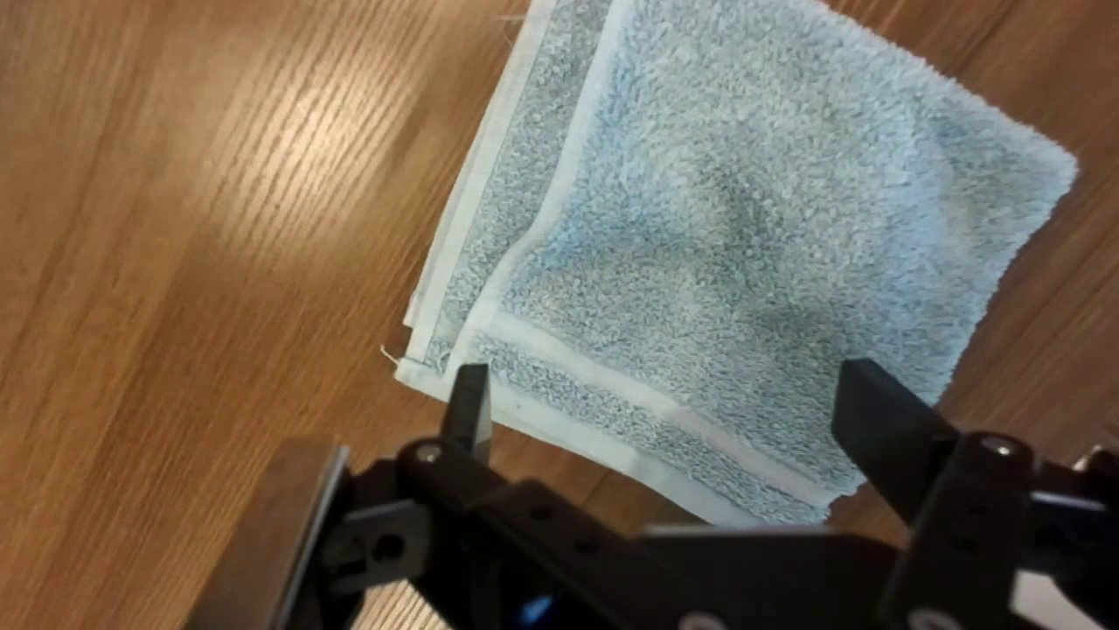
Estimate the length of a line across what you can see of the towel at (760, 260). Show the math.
Actual size ~ 19.0 cm
Endpoints: (480, 133), (962, 351)
Size in the image = sqrt((962 - 480)**2 + (351 - 133)**2) = 529 px
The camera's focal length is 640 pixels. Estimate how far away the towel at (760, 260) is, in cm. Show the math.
Depth = focal length * actual size / size in the image = 640 * 19.0 / 529 = 23.0 cm
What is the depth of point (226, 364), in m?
0.262
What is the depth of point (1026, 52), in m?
0.209
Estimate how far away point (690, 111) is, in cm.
21.4
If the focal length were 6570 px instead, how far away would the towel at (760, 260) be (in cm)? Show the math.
Depth = focal length * actual size / size in the image = 6570 * 19.0 / 529 = 236.0 cm
